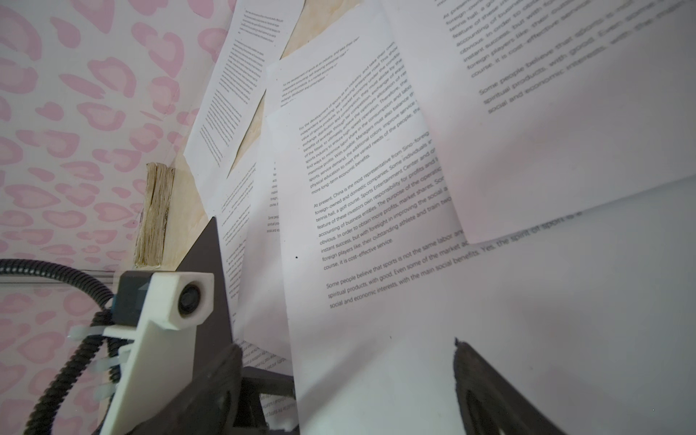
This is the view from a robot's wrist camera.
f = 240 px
In camera coordinates, the sheet at (358, 358) has a depth of 161 millimeters.
The estimated depth of the point at (113, 101) from the camera is 455 millimeters.
Relative to the camera, the point at (243, 225) sits at a depth of 290 millimeters.
Between the point at (133, 362) and the point at (245, 275), the one lying at greater depth is the point at (245, 275).
The distance between the lens and the point at (92, 244) is 680 millimeters.
